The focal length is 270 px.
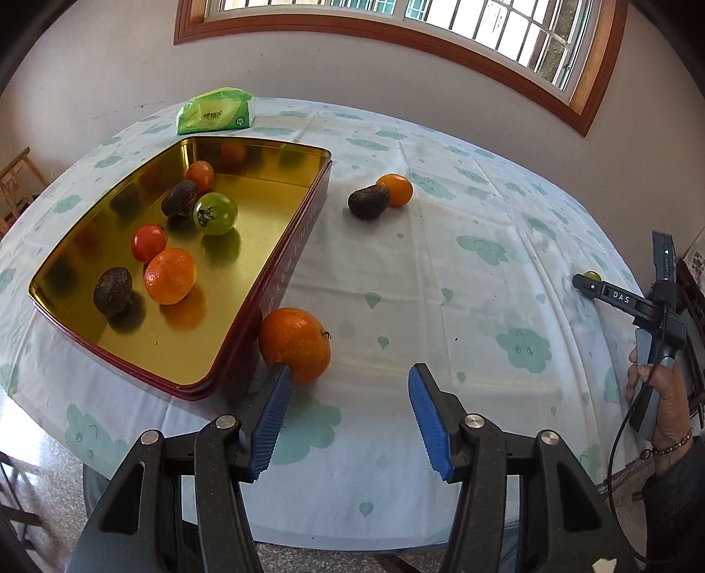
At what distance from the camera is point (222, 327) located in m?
0.157

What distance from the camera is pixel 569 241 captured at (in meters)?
0.363

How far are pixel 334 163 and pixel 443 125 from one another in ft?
2.126

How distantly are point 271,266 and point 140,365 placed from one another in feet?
0.348

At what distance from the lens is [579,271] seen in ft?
1.004

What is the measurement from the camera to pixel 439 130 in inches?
29.06

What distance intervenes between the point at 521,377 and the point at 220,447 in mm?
204

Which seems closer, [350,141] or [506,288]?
[506,288]

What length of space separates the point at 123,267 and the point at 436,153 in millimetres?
503

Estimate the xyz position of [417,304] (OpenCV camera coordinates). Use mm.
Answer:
(50, 3, 198)

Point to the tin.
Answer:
(282, 273)

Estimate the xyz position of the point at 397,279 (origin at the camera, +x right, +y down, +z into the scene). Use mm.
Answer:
(36, -16, 210)

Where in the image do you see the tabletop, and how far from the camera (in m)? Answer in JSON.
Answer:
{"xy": [440, 273], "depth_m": 0.225}

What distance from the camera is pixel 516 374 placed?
6.92 inches

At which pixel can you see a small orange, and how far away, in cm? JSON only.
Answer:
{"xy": [395, 189], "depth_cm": 25.9}

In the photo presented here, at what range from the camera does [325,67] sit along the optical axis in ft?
1.999

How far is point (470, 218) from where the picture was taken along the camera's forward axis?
303mm

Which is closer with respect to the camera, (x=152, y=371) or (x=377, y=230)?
(x=152, y=371)

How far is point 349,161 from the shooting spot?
0.332 m

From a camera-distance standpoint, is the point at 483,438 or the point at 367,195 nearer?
the point at 483,438
